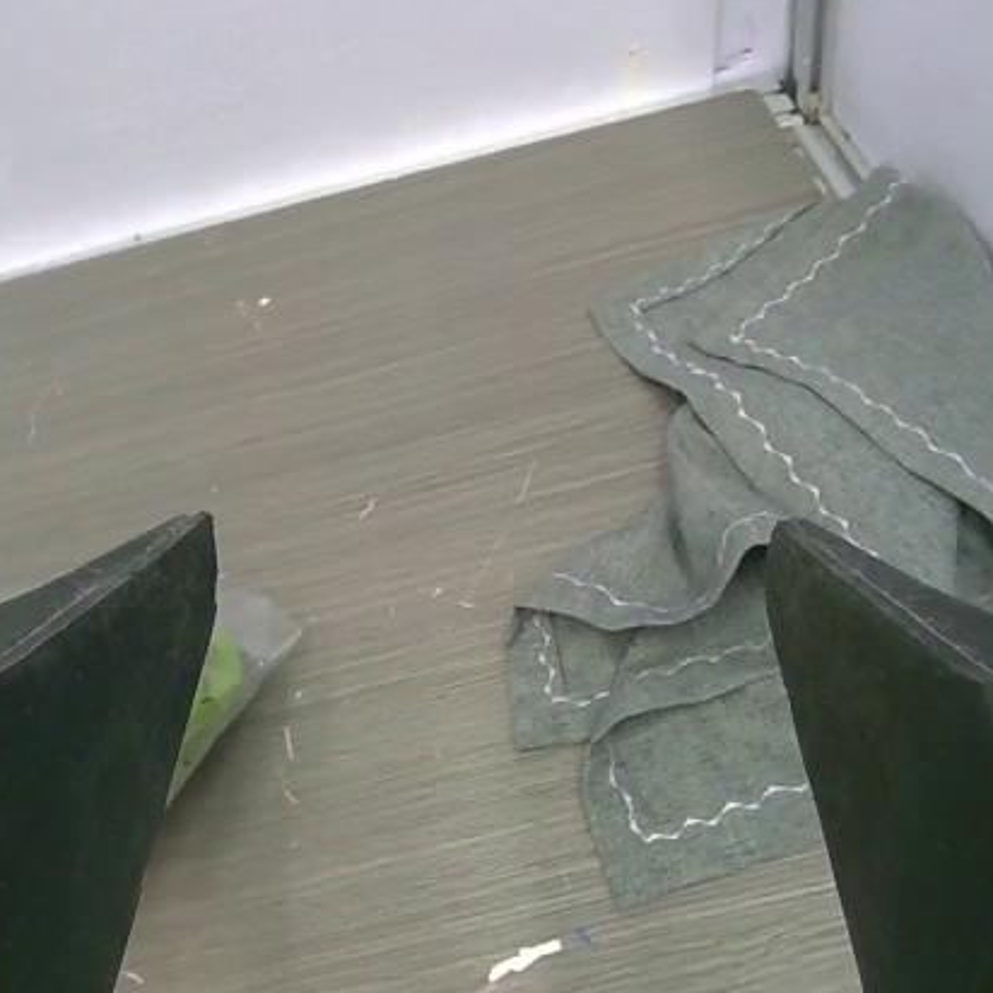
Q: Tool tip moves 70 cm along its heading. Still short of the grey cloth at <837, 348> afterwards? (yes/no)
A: no
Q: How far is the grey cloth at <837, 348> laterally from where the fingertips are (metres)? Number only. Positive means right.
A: 0.191
